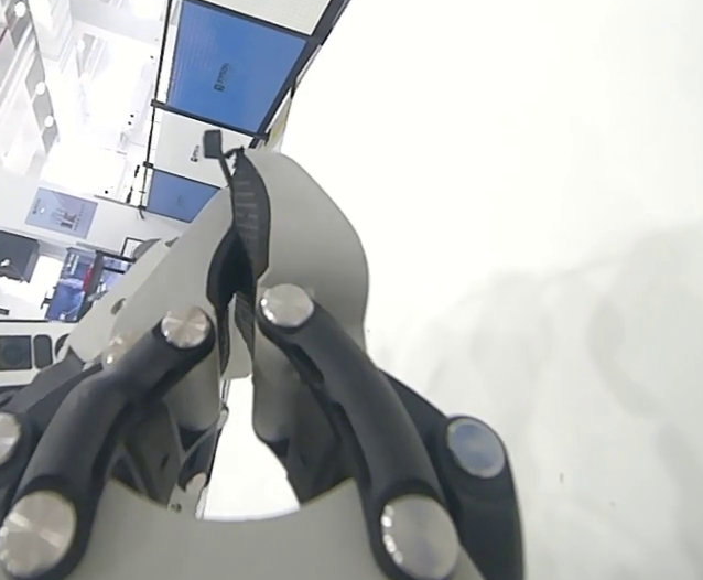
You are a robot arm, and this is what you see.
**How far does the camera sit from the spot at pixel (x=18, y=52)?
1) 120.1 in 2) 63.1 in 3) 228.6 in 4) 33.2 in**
3

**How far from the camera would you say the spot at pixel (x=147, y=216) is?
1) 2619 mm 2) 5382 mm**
2

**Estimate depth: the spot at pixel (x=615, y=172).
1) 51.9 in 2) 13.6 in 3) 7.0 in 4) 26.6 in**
3

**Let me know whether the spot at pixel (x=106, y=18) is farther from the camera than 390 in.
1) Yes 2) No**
2

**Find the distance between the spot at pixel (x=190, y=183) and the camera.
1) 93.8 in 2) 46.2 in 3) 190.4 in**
3

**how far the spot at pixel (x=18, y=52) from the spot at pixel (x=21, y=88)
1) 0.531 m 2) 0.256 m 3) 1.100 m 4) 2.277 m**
1

